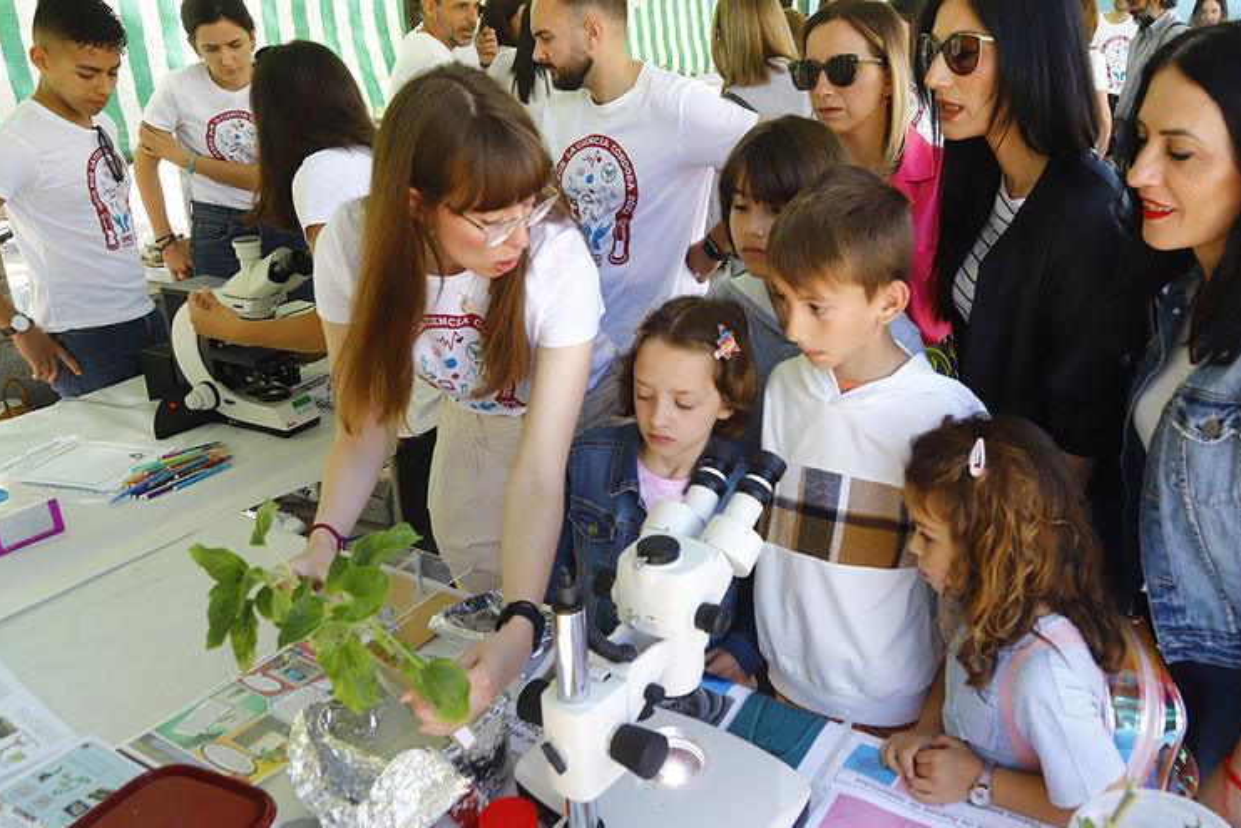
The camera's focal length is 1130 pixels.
In this image, the depth of the pile of pencils at 174,472 is roughly 1.75 m.
In the real scene, the pile of pencils at 174,472 and the point at 850,246 are separated by 1.13 m, point to point.
Of the point at 57,66 and the point at 556,266, the one farther from the camera is the point at 57,66.
The camera is separated from the point at 850,246 by 1.32 m.
Measured from the camera, the point at 428,631 is 1.35 m away.
The vector from the point at 556,266 to the point at 57,66 has a length of 1.58 m.
